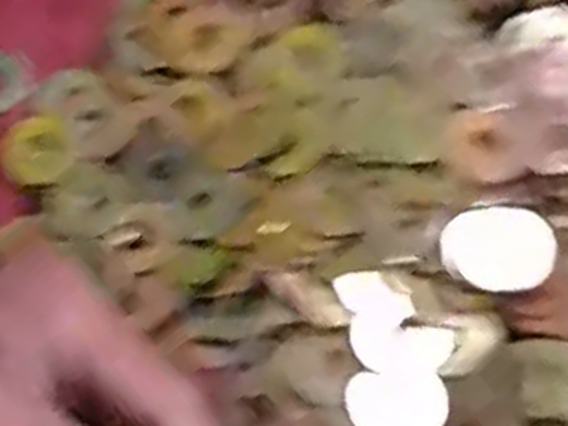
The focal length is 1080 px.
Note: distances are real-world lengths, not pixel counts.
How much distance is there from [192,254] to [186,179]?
0.086ft

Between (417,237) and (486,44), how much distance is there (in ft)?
0.238

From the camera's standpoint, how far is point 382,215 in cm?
33.5

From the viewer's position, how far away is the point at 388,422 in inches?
13.26

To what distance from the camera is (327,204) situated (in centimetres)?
33.9

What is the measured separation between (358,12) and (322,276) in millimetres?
91

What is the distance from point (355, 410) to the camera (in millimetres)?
337

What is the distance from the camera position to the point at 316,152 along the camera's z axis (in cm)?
34.5

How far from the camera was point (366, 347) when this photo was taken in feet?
1.109

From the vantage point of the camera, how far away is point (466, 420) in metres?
0.337

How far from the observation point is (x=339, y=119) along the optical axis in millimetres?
348

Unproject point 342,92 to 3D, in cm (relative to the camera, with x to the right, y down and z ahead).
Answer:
(1.9, -3.9, 35.1)

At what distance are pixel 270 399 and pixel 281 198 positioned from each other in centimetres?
6.3

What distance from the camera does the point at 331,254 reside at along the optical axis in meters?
0.336

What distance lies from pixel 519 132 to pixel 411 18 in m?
0.054

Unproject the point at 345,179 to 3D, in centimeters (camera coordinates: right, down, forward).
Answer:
(1.9, -1.1, 34.0)

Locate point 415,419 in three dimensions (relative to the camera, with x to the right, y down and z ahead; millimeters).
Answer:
(40, 63, 336)

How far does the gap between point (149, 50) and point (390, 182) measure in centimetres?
9.5
